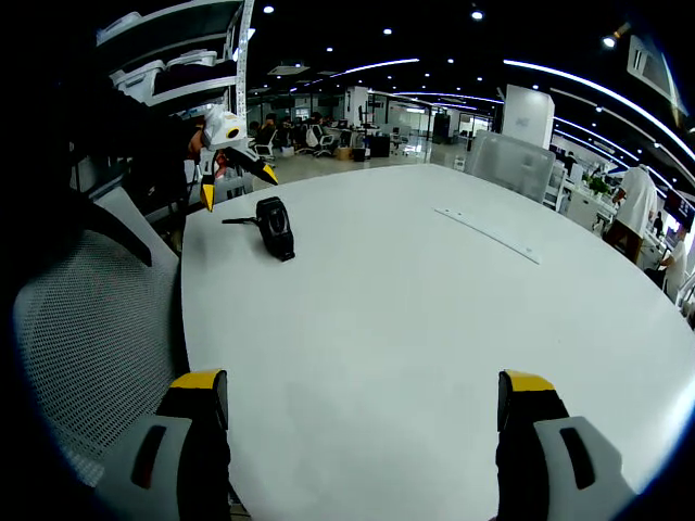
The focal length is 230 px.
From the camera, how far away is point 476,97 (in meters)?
4.326

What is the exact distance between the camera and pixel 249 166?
0.382 m

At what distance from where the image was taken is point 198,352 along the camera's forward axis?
0.697 feet

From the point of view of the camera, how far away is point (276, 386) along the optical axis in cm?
19.4

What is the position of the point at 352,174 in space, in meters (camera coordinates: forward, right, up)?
(0.828, -0.017, 0.355)

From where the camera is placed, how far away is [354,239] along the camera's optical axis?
42.3 cm

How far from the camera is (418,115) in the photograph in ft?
16.538

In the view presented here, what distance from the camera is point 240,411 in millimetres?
166

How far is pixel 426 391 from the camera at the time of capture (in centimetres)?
19.4

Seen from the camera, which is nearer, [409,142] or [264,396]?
[264,396]

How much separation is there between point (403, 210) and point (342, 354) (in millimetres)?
414

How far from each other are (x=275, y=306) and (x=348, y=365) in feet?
0.409

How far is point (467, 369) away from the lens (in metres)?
0.211

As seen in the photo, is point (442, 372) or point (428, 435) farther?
point (442, 372)

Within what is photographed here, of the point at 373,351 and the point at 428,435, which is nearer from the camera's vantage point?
the point at 428,435

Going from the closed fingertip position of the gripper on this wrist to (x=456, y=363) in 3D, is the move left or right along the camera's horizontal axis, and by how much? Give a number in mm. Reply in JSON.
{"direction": "right", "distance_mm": 104}

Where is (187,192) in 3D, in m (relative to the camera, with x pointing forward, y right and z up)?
(0.864, -0.832, 0.368)

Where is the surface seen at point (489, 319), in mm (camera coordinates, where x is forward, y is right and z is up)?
(266, 177, -70)

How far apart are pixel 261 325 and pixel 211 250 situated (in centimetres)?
24.2

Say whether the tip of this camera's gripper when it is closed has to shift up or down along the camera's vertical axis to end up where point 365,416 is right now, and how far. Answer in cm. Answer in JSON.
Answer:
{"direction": "down", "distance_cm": 7.1}

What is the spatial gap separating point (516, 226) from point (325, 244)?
20.35 inches

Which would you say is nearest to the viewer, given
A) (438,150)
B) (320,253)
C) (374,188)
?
(320,253)

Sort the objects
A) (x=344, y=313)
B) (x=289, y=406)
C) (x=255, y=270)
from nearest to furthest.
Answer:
(x=289, y=406) → (x=344, y=313) → (x=255, y=270)

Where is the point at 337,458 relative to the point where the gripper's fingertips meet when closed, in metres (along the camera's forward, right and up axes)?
(0.016, -0.020, -0.096)

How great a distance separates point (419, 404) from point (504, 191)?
992mm

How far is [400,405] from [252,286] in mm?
253

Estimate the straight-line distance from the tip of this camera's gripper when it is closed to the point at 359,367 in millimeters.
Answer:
100
